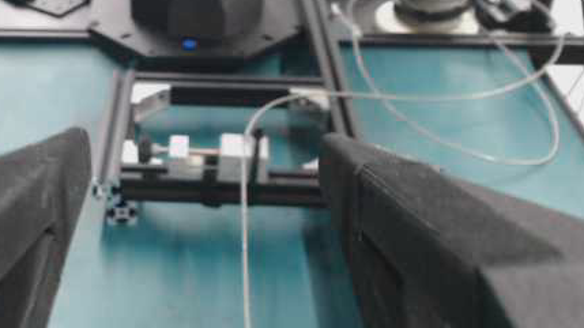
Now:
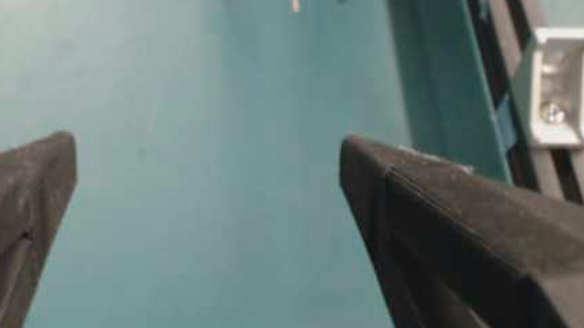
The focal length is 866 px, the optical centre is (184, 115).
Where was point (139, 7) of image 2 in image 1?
out of view
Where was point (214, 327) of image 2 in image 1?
out of view
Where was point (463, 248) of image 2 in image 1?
on the gripper
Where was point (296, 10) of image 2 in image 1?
out of view
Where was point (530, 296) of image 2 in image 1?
on the gripper
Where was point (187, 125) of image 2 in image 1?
out of view
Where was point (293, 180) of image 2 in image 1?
out of view
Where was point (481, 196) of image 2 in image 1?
on the gripper
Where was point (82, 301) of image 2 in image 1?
out of view
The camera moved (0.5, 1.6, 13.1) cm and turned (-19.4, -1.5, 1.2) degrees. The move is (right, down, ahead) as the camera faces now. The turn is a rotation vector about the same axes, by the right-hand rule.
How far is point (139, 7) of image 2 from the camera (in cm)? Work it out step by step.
In image 1: out of view, so can't triangulate
Depth by eye ≈ 37.1 cm
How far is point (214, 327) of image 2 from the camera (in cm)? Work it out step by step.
In image 1: out of view, so can't triangulate
Depth by eye ≈ 27.9 cm
